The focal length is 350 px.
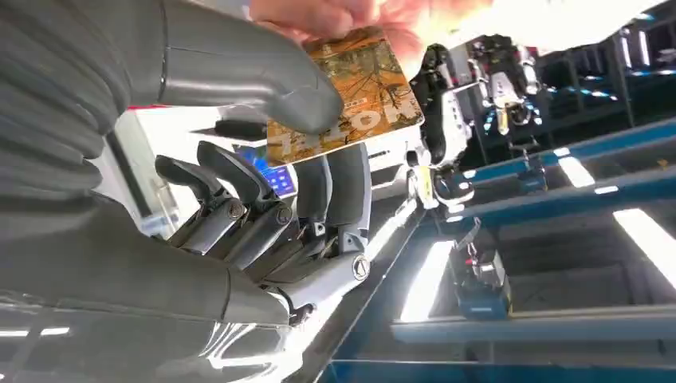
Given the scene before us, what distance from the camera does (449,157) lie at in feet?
6.463

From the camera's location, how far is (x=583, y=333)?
1.993 m

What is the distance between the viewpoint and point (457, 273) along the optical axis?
7.337 ft

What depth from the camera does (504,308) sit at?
2026mm

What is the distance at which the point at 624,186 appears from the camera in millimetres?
3594

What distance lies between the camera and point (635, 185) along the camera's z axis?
11.634 ft

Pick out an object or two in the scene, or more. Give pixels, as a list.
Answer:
- orange patterned card (351,96)
